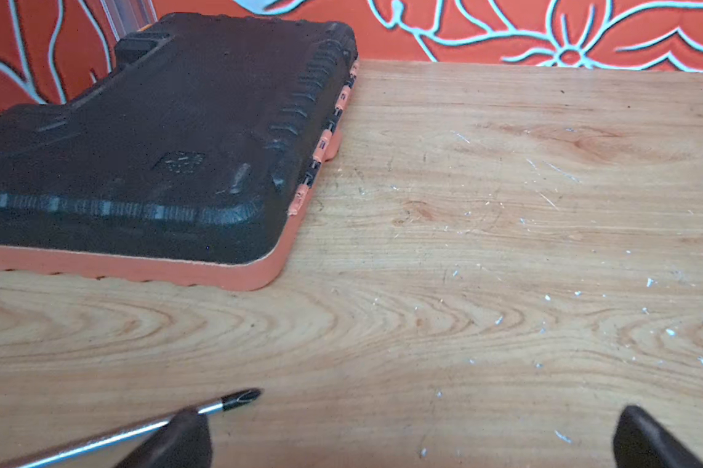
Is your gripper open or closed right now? It's open.
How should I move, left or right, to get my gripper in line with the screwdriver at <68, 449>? Left.
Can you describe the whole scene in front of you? I'm looking at a light wood-grain surface scattered with small pale flecks. A black case with an orange base sits at the upper left, and a screwdriver with a dark tip lies at the lower left. Behind them is a red-orange backdrop with pale, plant-like line patterns, and the dark blurry tips of my gripper show at the bottom edge.
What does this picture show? A black and orange plastic case and a screwdriver lie on a wooden surface in front of a red-orange backdrop with a pale floral line pattern.
